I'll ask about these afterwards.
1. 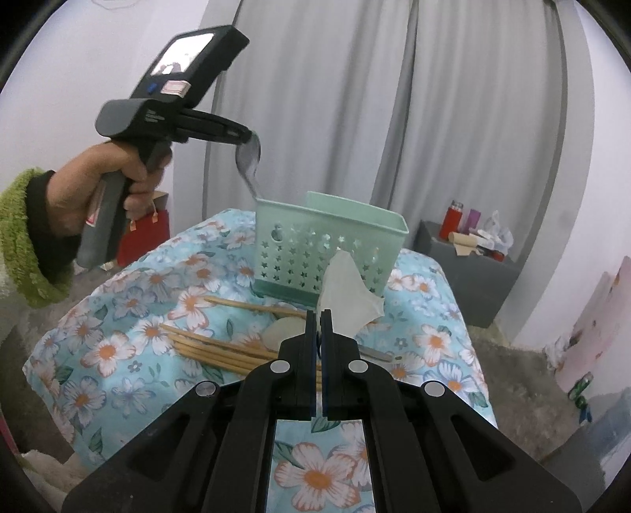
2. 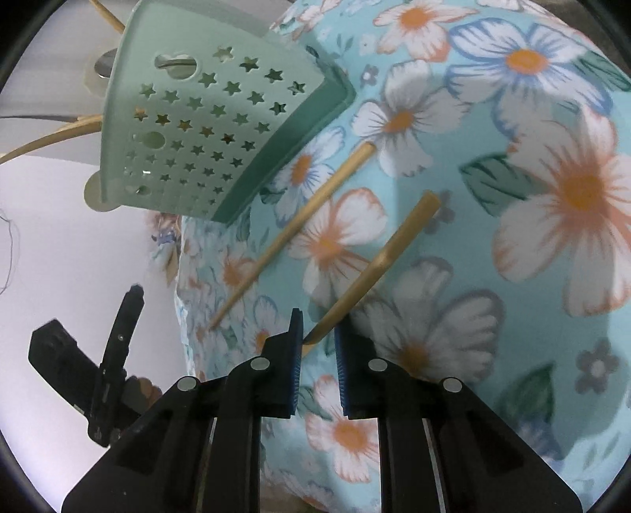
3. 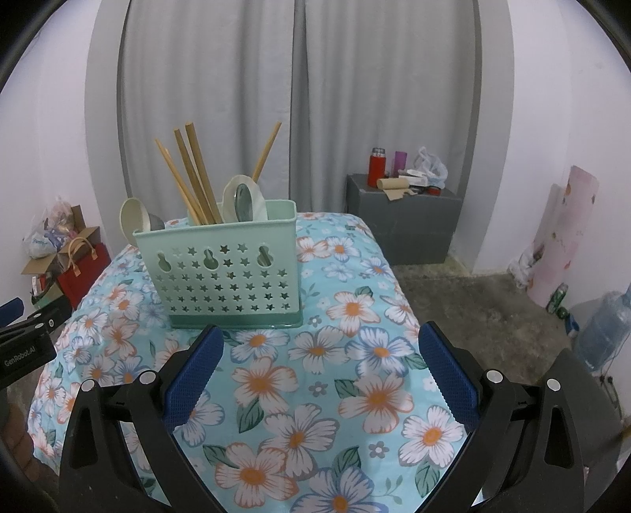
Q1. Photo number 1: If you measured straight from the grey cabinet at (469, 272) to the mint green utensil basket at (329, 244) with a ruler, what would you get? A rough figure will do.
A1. Around 0.94 metres

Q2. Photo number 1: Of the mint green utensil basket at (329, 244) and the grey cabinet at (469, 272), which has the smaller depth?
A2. The mint green utensil basket

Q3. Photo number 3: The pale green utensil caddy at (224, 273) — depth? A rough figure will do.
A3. Around 0.25 metres

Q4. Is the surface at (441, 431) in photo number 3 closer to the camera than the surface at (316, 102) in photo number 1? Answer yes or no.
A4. Yes

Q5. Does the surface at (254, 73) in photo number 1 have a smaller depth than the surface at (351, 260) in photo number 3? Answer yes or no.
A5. No

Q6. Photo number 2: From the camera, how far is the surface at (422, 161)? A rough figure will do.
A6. Around 0.09 metres

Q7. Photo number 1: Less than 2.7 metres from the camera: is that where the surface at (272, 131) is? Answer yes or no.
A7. Yes

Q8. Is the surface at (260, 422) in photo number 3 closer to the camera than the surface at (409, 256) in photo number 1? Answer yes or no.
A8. Yes

